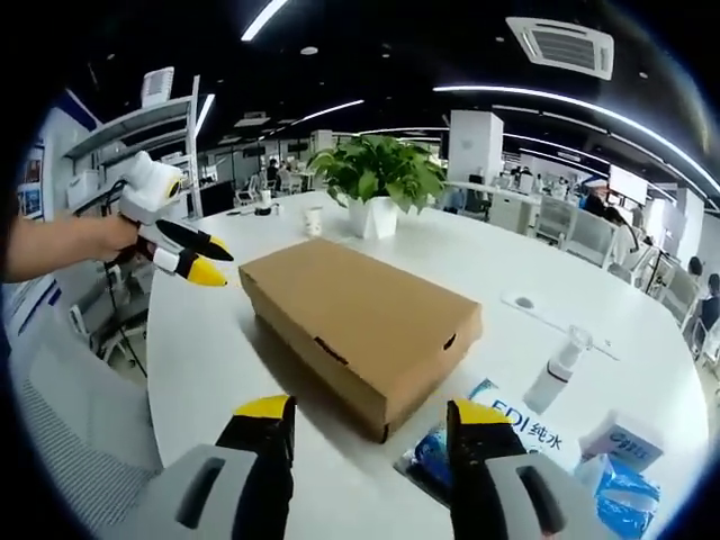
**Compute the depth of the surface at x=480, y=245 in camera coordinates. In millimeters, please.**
It's 676 mm away.

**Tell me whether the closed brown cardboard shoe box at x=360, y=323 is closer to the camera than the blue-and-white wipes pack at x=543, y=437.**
Nope.

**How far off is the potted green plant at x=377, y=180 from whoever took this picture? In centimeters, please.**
51.8 cm or so.

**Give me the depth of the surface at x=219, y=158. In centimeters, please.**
473.0 cm from the camera.

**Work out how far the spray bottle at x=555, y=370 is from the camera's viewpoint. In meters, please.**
Close to 0.156 m.

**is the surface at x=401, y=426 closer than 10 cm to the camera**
Nope.

